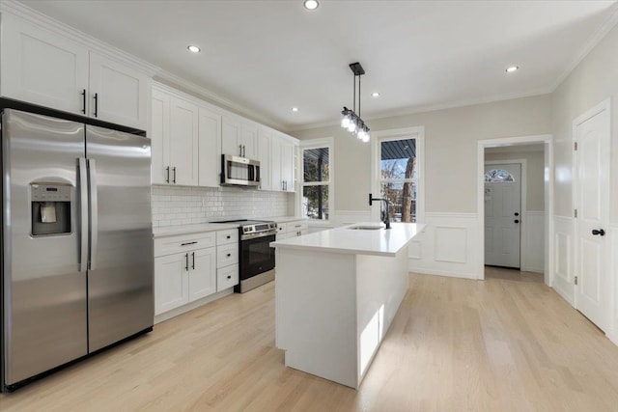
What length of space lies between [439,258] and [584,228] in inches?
72.5

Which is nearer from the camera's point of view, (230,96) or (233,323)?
(233,323)

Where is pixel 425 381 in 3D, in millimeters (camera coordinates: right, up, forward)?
(769, -1161, 1822)

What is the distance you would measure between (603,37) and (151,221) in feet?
14.5

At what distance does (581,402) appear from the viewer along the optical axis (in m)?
1.62

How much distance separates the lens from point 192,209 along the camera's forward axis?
3.68m

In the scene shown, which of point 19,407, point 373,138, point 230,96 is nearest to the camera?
point 19,407

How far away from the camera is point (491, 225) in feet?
17.0

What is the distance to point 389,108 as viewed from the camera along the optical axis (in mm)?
4562

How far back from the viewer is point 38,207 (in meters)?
1.85

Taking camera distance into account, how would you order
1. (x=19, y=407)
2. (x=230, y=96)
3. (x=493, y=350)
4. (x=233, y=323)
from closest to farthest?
(x=19, y=407) → (x=493, y=350) → (x=233, y=323) → (x=230, y=96)

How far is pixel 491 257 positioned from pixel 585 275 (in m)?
2.37

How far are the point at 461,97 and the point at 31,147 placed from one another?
16.0ft

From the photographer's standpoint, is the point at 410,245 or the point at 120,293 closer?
the point at 120,293

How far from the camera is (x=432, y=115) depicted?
4.50 metres

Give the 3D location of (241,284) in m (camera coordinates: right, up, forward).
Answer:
(-0.88, -1.03, 3.63)

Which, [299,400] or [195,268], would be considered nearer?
[299,400]

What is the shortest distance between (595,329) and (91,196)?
4470 mm

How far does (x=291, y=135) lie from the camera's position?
5.77 m

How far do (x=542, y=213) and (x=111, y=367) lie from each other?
20.3 feet

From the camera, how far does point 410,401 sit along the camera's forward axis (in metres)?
1.63

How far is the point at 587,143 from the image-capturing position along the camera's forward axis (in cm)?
285

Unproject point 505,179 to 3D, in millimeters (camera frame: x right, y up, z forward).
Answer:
(3596, 477, 5047)
